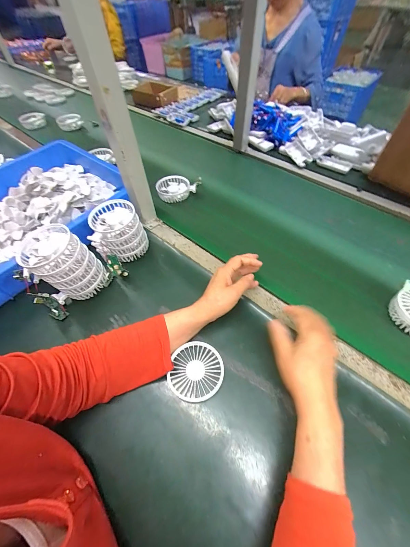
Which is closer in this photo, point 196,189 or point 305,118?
point 196,189

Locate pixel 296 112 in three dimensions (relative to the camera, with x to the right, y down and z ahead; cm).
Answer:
(32.4, -56.7, 81.3)

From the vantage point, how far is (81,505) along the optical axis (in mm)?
239

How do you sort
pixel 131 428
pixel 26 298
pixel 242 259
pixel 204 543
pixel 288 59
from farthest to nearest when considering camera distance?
1. pixel 288 59
2. pixel 26 298
3. pixel 242 259
4. pixel 131 428
5. pixel 204 543

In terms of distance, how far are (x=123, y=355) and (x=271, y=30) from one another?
147.1 cm

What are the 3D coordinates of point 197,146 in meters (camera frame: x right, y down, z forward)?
(-0.026, -0.473, 0.857)

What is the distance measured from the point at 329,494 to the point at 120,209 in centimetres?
54.1

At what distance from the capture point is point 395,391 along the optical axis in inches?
13.51

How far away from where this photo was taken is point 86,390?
32.5 centimetres

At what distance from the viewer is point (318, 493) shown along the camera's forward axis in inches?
8.81

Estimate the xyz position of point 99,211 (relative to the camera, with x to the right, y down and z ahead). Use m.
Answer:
(-0.226, -0.133, 0.492)

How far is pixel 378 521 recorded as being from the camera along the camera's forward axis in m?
0.275

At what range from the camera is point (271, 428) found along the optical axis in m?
0.325

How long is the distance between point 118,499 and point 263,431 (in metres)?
0.205

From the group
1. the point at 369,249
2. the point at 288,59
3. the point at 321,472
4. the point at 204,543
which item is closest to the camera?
the point at 321,472

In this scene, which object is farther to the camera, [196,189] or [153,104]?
[153,104]

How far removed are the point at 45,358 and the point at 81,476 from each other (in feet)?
0.477

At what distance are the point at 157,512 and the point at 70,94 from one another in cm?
167.6

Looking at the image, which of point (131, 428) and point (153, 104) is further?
point (153, 104)

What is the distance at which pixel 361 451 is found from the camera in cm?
30.9

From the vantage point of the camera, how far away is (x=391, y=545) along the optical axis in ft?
0.863

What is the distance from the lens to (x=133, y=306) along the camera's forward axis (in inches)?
18.43

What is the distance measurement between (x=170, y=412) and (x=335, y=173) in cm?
74.3
